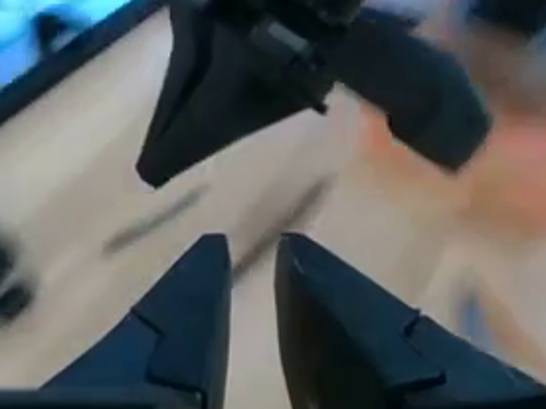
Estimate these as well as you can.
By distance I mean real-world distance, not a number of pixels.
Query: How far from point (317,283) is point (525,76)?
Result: I'd say 55.2 centimetres.
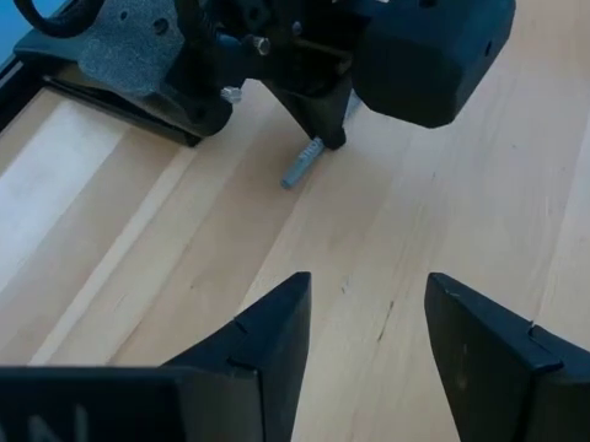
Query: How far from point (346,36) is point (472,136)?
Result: I'd say 11.1 centimetres.
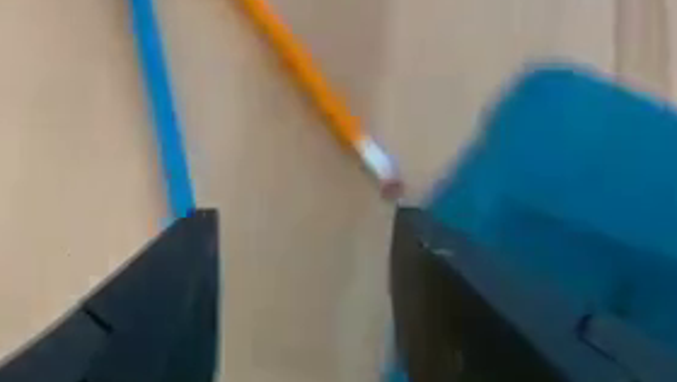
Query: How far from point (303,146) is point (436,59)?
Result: I'd say 6.4 centimetres.
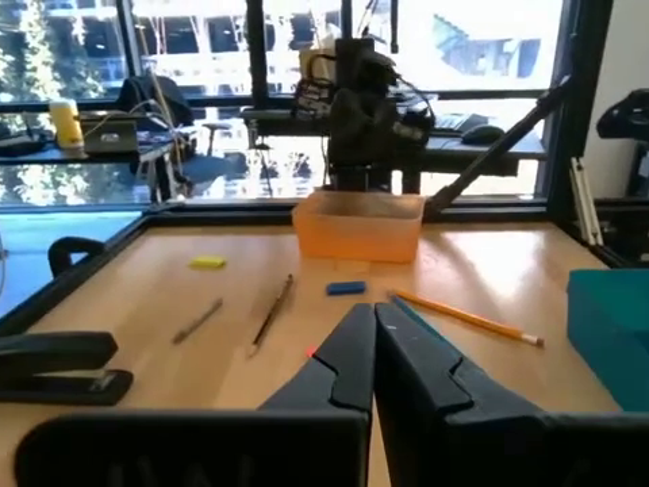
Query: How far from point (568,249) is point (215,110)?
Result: I'd say 302.9 centimetres.
